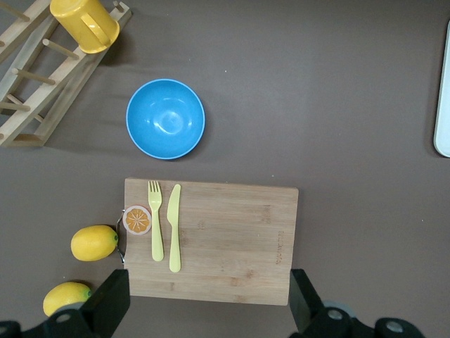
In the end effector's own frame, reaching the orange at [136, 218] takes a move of 165 millimetres to the left, 59 millimetres down and 355 millimetres forward.
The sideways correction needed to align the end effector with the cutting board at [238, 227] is 30 millimetres to the right.
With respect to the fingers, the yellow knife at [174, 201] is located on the left.
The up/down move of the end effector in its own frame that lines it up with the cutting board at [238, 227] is 75 millimetres down.
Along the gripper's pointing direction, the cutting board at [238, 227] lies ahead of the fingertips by 355 millimetres.
